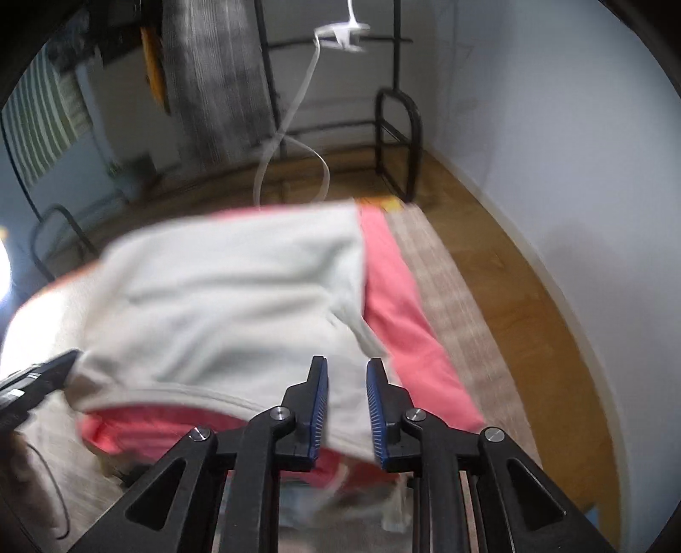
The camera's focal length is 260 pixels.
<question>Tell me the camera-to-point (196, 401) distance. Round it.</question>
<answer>It's 0.10 metres away.</answer>
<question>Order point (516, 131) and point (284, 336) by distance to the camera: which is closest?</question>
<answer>Point (284, 336) is in front.</answer>
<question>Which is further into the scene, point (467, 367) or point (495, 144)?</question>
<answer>It would be point (495, 144).</answer>
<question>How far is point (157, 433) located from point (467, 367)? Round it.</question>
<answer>I get 0.23 metres.</answer>
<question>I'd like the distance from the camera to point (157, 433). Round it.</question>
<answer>0.10 metres from the camera.</answer>
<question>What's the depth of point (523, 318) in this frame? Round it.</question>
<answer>Looks like 0.58 metres.</answer>
